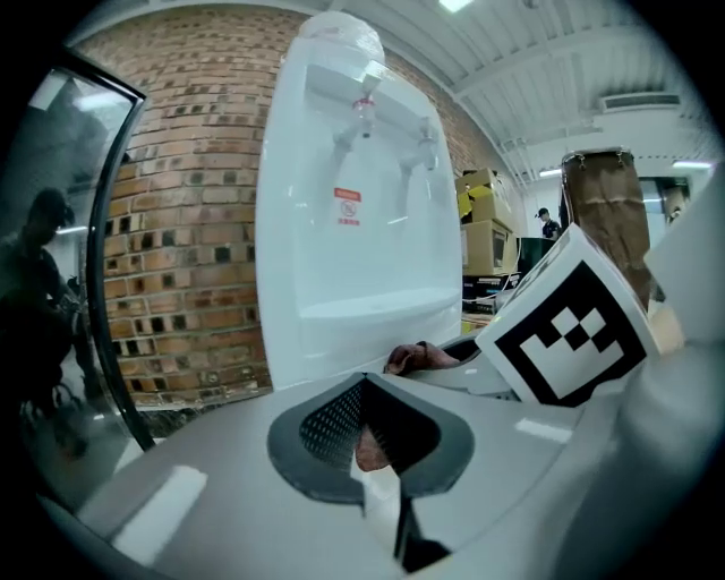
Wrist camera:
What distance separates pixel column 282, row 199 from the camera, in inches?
That's 4.5 inches.
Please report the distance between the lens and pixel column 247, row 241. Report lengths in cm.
43.2 centimeters from the camera.
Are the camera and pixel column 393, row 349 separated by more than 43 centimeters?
No
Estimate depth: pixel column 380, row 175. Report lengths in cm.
Around 20.1 centimeters.
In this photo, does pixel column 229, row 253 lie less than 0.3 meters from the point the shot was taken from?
No
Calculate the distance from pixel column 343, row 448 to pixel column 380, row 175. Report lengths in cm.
~27.3 centimeters
